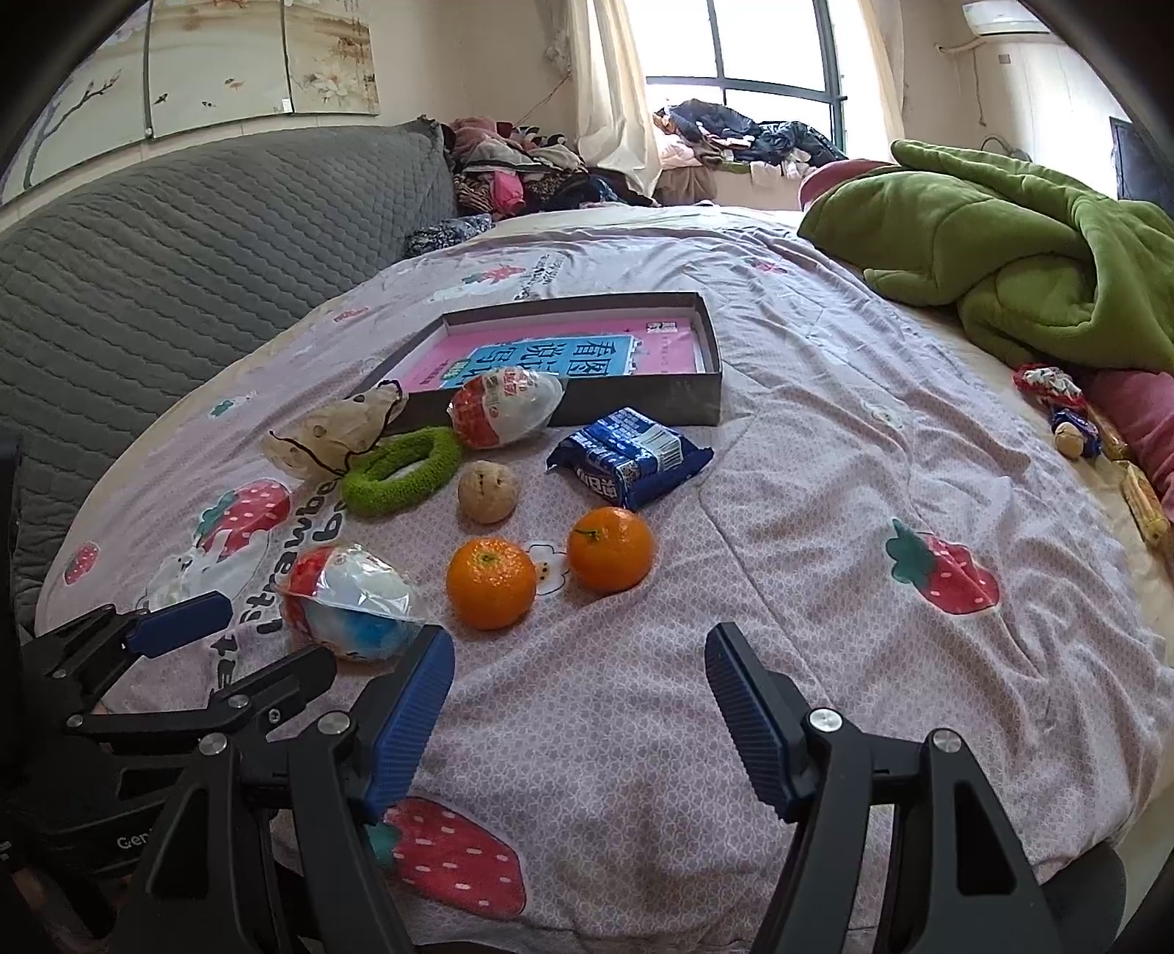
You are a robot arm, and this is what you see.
The width of the orange near column 491, row 584 is 4 cm.
The nearer to the camera, of the green scrunchie and the orange near column 491, row 584, is the orange.
